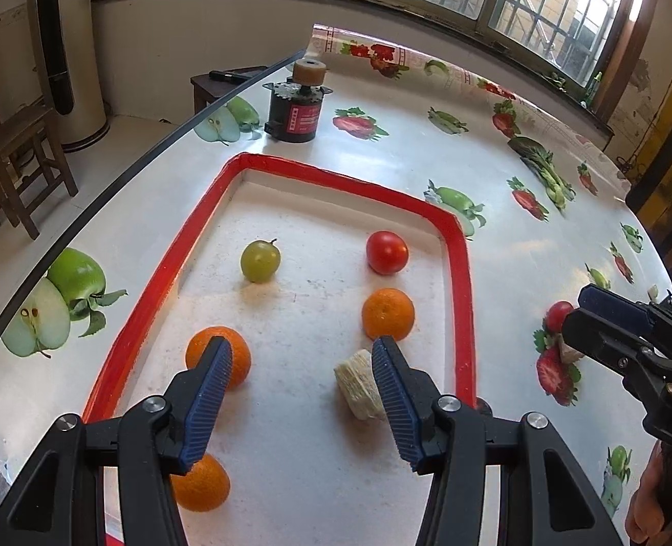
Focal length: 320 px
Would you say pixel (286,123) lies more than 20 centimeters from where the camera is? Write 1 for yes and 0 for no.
1

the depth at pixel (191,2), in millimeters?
About 939 millimeters.

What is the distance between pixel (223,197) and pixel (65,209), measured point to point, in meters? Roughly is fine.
Best guess: 1.40 meters.

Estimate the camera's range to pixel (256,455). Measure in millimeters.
I'd say 150 millimeters.

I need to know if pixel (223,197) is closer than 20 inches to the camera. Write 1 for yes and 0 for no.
1

